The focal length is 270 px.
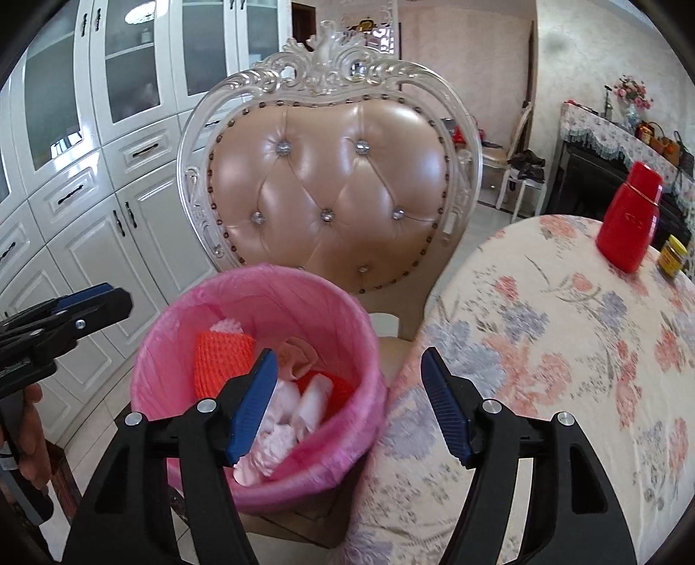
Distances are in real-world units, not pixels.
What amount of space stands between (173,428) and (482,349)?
0.27m

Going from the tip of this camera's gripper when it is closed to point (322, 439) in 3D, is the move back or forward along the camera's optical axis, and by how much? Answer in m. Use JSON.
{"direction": "forward", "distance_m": 0.027}

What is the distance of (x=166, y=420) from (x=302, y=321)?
260 mm

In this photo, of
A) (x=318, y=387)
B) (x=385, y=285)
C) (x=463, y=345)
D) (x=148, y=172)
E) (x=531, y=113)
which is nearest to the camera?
(x=463, y=345)

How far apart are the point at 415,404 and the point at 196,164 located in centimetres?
48.0

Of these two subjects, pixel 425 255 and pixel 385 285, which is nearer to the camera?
pixel 425 255

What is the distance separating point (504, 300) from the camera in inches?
11.77

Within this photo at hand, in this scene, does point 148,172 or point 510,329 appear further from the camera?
point 148,172

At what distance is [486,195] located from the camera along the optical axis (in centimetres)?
241.0

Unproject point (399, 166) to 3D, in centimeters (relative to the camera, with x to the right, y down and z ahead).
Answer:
(8.0, -19.3, 39.2)

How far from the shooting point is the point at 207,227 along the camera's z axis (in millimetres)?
436

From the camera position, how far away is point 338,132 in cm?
36.5

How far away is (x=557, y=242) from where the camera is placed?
0.40 metres

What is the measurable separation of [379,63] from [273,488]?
0.56 metres

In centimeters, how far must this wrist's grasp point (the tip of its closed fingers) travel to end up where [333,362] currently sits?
21.6

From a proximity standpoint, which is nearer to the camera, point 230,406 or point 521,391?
point 230,406

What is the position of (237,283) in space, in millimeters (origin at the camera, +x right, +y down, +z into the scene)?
(-127, -5, 286)

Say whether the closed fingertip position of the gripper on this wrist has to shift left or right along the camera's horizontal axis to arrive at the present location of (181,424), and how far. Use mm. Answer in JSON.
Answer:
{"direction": "left", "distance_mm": 51}

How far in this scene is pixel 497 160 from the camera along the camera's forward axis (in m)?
2.02

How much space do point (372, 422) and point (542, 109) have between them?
2.70m

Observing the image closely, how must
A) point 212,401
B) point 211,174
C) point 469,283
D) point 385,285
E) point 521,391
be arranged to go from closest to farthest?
point 212,401 < point 521,391 < point 469,283 < point 211,174 < point 385,285

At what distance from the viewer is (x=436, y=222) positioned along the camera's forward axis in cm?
45.9

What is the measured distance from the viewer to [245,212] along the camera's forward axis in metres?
0.43

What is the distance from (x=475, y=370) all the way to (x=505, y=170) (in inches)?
98.65

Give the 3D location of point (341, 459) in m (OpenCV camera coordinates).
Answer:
(-0.005, 0.112, 0.148)

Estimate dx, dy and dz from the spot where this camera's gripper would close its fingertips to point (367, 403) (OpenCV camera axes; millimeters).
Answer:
(12, 44, 43)

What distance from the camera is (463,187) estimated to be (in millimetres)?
415
